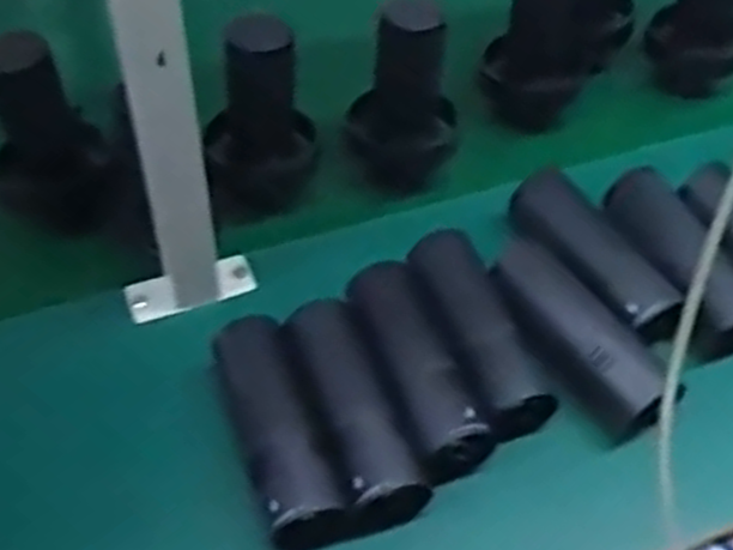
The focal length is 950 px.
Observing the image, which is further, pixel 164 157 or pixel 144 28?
pixel 164 157

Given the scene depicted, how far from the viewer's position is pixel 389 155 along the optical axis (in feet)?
2.772

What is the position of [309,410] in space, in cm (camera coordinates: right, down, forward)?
(-3.9, 9.3, 65.1)

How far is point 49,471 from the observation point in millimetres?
821

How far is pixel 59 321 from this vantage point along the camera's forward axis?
2.536 ft

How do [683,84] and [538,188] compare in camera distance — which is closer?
[538,188]

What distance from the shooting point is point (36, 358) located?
0.782 meters

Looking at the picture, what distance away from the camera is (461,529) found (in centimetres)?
64.1

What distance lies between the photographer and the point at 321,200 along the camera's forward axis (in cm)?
84.4

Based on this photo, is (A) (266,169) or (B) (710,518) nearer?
(B) (710,518)

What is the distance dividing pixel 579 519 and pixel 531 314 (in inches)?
5.99

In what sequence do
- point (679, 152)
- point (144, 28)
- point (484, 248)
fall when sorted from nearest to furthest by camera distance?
point (144, 28) < point (484, 248) < point (679, 152)

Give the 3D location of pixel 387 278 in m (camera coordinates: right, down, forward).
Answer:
(0.015, 0.003, 0.710)

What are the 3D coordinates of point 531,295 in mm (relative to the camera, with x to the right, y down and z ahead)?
(125, 15, 728)

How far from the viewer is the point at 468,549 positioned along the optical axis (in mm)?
631

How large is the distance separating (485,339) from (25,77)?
400mm

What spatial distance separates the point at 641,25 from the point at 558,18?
0.343 ft

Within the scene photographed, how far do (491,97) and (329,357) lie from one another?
0.371 m

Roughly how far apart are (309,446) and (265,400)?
49mm

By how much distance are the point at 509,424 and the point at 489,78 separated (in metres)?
0.371

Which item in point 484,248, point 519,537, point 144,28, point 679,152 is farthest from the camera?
point 679,152

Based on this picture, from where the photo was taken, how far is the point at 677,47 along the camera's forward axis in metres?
0.943

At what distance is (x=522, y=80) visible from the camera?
36.38 inches
